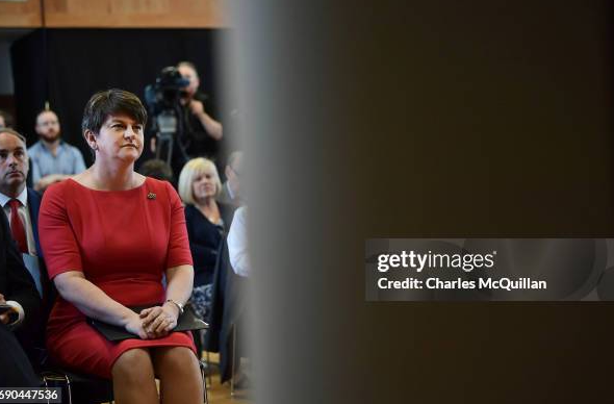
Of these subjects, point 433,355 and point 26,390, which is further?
point 26,390

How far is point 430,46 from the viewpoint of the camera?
174cm

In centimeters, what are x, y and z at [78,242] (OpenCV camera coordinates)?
(-68, 12, 541)

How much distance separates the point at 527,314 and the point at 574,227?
0.10 metres

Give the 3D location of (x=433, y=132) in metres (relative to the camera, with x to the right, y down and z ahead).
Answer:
(0.12, -0.07, 1.74)

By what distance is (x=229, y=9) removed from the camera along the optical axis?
1.62 m

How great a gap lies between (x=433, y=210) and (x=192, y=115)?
1083 centimetres

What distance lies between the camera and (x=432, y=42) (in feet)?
5.72

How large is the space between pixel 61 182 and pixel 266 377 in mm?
3904

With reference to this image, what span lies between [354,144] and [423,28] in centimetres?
15

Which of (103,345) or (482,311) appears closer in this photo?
(482,311)

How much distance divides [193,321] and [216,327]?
3131mm

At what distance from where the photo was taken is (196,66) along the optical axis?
54.9 ft

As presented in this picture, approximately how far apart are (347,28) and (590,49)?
0.89 feet

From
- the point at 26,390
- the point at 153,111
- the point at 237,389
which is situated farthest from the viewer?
the point at 153,111

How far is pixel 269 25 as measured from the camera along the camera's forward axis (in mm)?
1618

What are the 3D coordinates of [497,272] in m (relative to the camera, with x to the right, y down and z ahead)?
(0.20, 0.07, 1.87)

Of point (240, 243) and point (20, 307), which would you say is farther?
point (240, 243)

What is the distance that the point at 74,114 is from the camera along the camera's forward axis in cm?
1638

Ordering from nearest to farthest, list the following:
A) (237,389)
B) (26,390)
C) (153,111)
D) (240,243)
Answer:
(26,390)
(240,243)
(237,389)
(153,111)

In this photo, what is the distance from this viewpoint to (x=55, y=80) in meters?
16.2

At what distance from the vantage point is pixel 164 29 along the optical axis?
55.2 ft

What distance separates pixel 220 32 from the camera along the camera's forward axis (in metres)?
1.69
